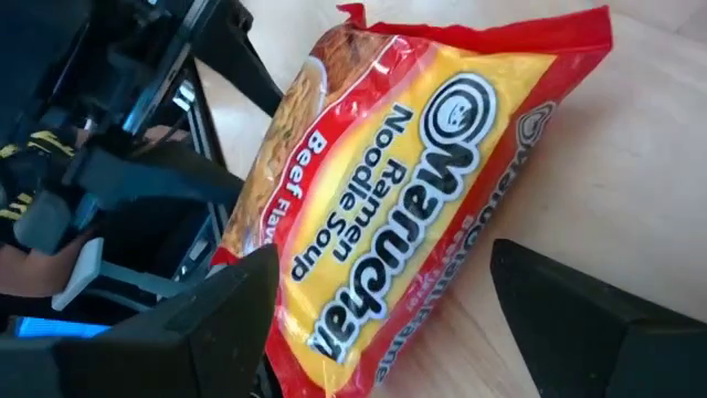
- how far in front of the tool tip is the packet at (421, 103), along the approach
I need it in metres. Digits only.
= 0.014
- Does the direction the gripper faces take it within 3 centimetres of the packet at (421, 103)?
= No.
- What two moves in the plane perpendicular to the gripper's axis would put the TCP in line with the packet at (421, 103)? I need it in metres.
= right: 0.010, then up: 0.045
